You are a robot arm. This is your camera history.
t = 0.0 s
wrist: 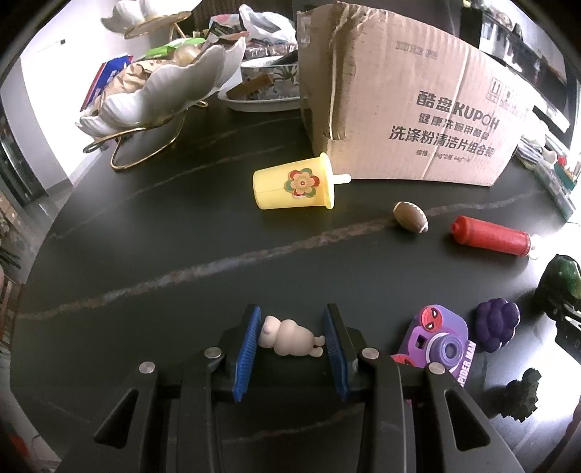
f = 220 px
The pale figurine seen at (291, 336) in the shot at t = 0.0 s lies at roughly 10.8 centimeters from the camera.
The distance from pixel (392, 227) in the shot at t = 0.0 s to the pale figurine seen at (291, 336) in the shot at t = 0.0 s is 11.5 centimeters.
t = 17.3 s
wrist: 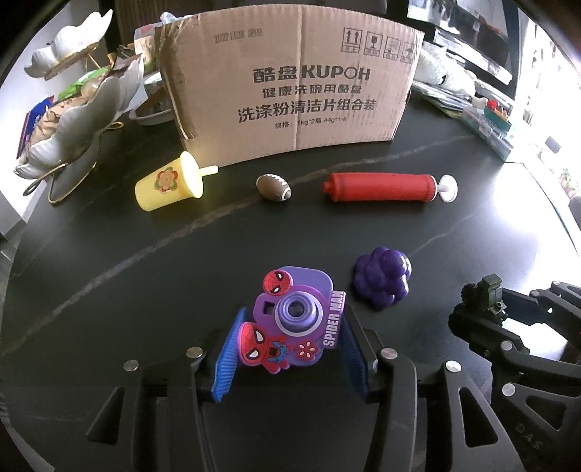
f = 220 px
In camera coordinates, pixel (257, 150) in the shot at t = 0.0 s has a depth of 22.9 centimeters.
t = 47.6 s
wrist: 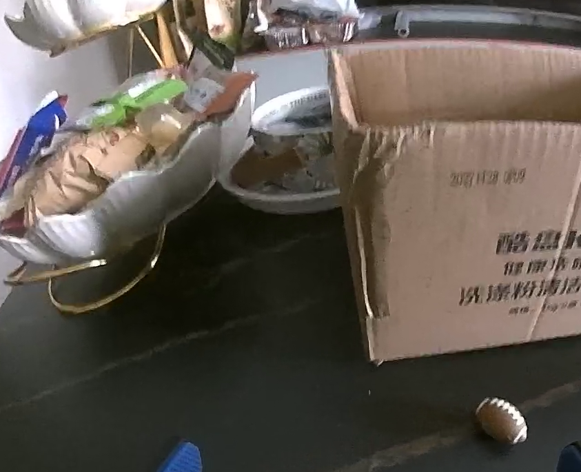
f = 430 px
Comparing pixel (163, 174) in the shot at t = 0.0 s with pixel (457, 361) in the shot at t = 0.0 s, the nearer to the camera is pixel (457, 361) in the shot at t = 0.0 s.
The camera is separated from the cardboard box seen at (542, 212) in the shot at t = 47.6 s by 17.0 centimeters.
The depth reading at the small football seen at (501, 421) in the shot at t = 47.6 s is 18.2 centimeters.
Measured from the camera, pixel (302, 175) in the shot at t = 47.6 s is 39.9 centimeters away.
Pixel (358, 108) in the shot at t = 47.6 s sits 28.8 centimeters from the camera.
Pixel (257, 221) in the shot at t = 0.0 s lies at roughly 17.1 centimeters from the camera.
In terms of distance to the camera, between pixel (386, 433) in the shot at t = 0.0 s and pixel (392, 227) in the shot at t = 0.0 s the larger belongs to pixel (392, 227) in the shot at t = 0.0 s.
